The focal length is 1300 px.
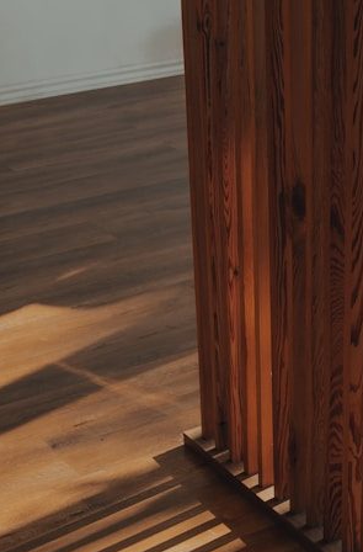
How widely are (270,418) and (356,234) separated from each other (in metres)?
0.59

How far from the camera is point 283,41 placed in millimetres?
2223

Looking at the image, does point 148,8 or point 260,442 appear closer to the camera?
point 260,442

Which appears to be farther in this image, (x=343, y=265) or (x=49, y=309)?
(x=49, y=309)

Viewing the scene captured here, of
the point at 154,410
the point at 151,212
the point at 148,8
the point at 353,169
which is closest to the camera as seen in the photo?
the point at 353,169

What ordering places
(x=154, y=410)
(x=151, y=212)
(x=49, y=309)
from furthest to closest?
(x=151, y=212)
(x=49, y=309)
(x=154, y=410)

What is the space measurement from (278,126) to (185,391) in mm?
1051

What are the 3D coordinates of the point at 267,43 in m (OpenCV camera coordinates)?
(0.15, -0.40, 2.26)

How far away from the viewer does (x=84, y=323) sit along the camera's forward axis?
363 centimetres

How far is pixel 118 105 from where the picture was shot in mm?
5966

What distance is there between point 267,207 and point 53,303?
1.50m

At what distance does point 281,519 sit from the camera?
2.56 metres

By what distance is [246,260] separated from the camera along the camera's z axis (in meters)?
2.52

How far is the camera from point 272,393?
255 centimetres

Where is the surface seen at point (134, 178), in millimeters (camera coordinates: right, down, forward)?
(-173, -362, 4868)

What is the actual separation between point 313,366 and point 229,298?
0.32 meters

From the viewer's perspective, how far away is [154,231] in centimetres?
431

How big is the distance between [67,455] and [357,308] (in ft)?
3.22

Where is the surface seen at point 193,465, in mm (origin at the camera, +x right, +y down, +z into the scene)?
(27, 415, 2833)

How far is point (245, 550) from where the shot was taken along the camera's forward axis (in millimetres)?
2505

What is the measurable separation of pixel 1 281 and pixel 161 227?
2.06ft

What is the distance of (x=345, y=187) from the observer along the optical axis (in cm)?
215

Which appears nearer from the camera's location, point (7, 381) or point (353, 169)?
point (353, 169)
